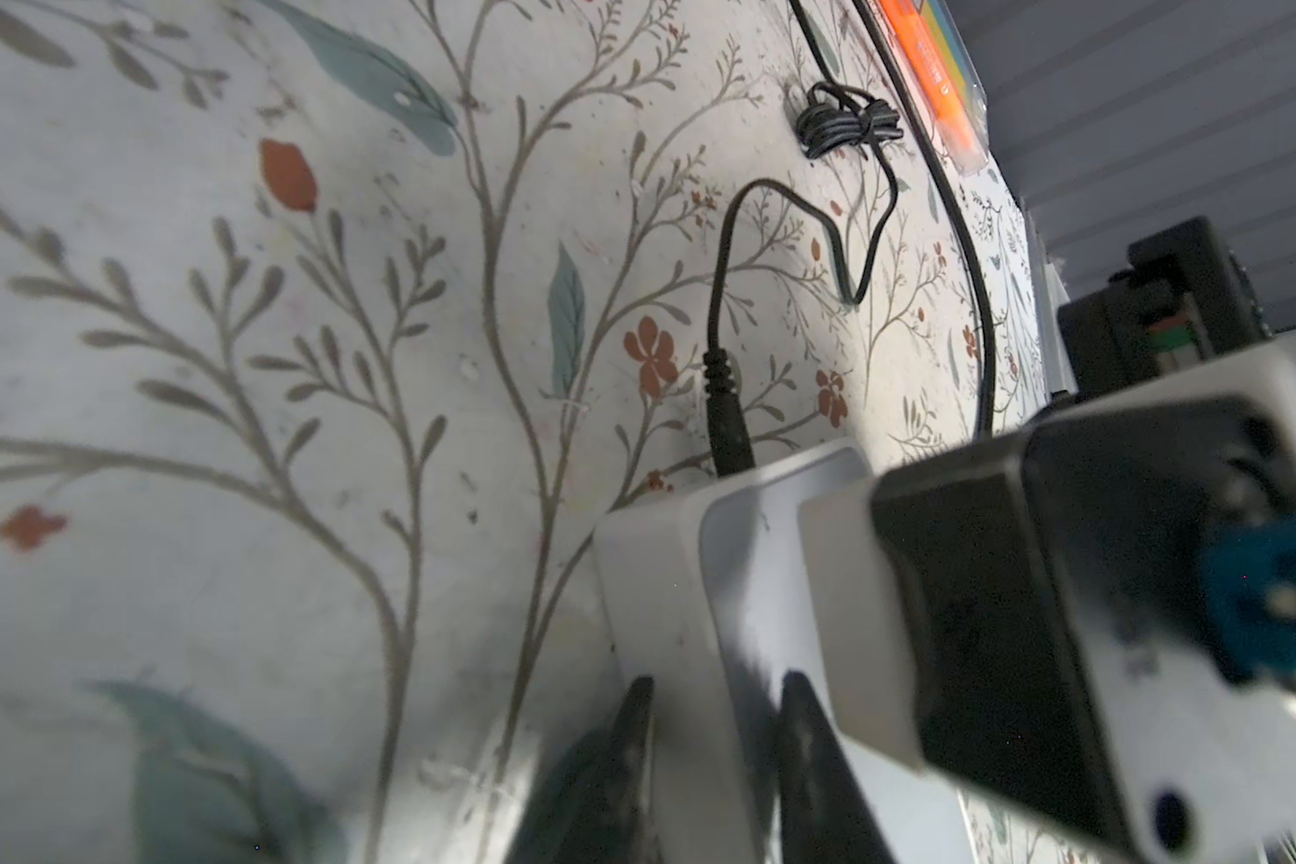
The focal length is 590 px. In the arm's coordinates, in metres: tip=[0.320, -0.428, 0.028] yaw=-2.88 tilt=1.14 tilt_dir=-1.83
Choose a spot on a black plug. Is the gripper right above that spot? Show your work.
Black plug: pixel (726, 422)
Spot straight below the gripper: (712, 714)
Offset right in the image ≈ 0.014 m
Offset up in the image ≈ 0.053 m
Image right, in the arm's axes = (cos(yaw), sin(yaw)) = (cos(-2.88), sin(-2.88)) = (-0.966, -0.259)
Image up, in the arm's axes = (-sin(yaw), cos(yaw)) = (0.259, -0.966)
Move = offset right · image right + offset up · image up = 0.014 · (-0.966, -0.259) + 0.053 · (0.259, -0.966) = (0.000, -0.055) m
Goal = tip + move = (0.320, -0.428) + (0.000, -0.055) = (0.320, -0.483) m
Distance to move = √(0.000² + (-0.055)²) = 0.055 m
Lined up (within 0.02 m)? 0.055 ≥ 0.02, so no
